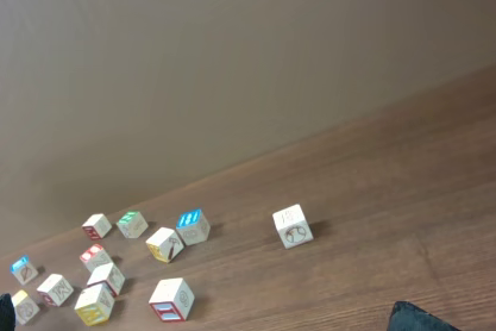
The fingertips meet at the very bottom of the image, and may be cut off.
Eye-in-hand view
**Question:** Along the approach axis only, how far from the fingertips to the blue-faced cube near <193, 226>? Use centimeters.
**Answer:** 33.4 centimeters

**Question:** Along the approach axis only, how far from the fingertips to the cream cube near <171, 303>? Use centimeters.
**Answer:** 21.1 centimeters

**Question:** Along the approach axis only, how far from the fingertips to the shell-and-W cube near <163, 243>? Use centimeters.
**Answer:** 32.3 centimeters

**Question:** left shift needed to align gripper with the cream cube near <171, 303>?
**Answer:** Yes

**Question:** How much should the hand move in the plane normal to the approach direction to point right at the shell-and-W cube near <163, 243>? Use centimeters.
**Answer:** 4.8 centimeters to the left and 19.8 centimeters down

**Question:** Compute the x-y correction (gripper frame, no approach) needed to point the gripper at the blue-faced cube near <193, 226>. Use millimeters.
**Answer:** 12 millimeters to the left and 180 millimeters down

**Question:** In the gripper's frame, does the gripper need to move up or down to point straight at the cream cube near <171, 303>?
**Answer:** Down

